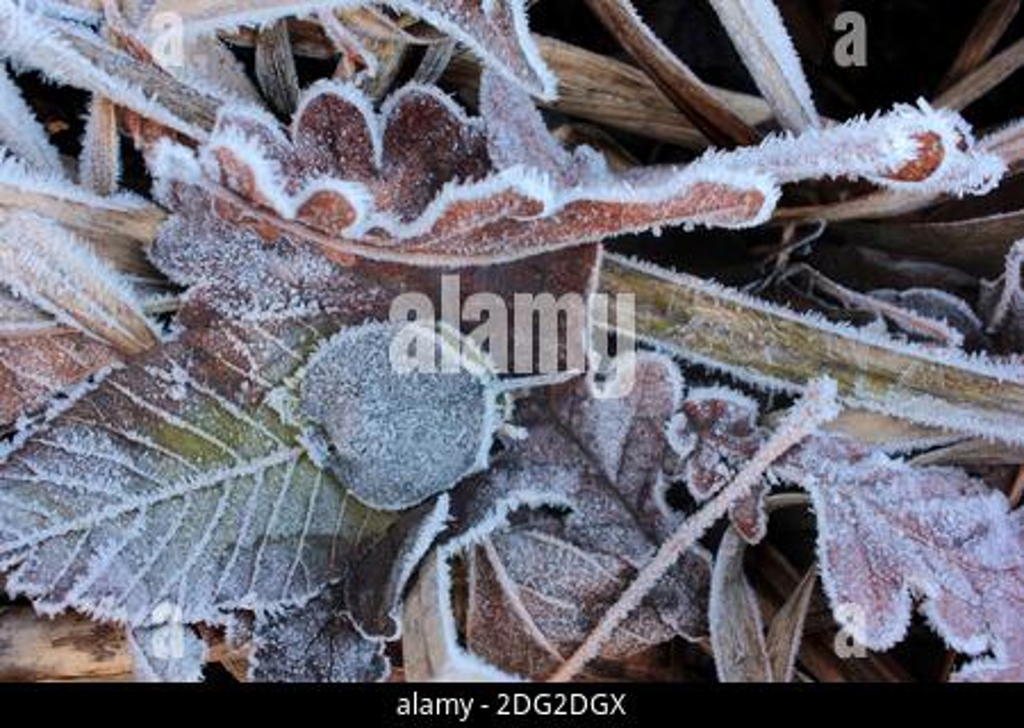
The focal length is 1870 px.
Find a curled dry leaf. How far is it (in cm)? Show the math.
Position in the image: (595, 531)
Endpoints: (538, 676), (642, 356)
Apparent span = √((642 − 538)² + (676 − 356)²) = 336 px
True span ≈ 3.8 cm
Distance = focal length × true span ÷ apparent span = 1870 × 3.8 ÷ 336 = 21.1 cm
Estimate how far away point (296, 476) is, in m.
0.21
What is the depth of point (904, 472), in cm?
20.9
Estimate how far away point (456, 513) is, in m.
0.21
